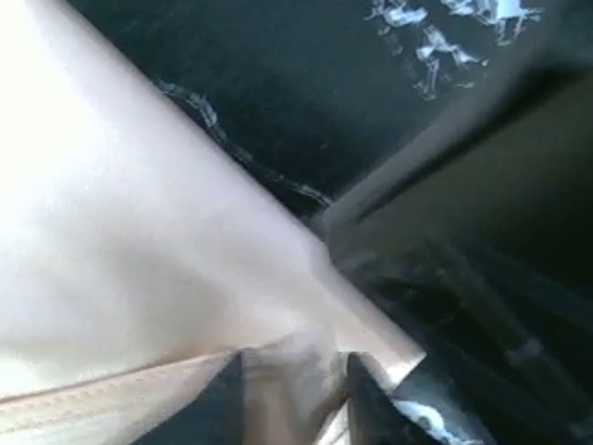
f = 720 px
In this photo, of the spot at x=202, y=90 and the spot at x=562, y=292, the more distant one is the spot at x=202, y=90.
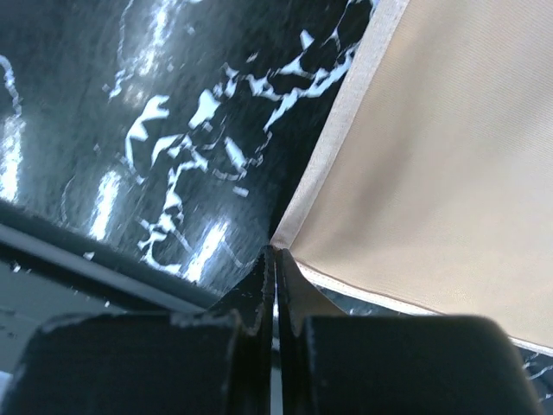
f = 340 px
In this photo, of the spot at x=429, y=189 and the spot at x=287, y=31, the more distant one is the spot at x=429, y=189.
